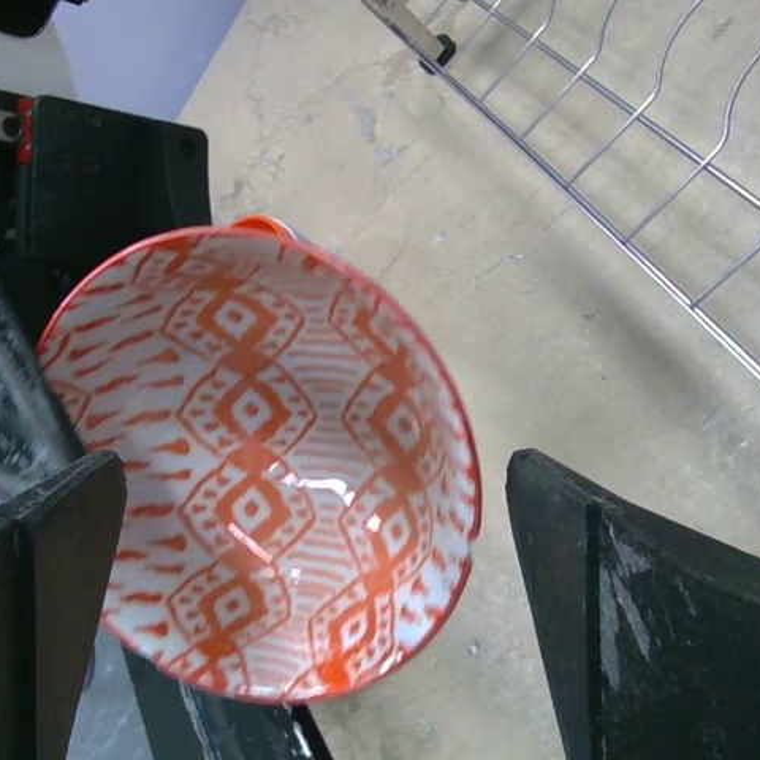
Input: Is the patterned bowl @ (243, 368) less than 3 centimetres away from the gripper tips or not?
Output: No.
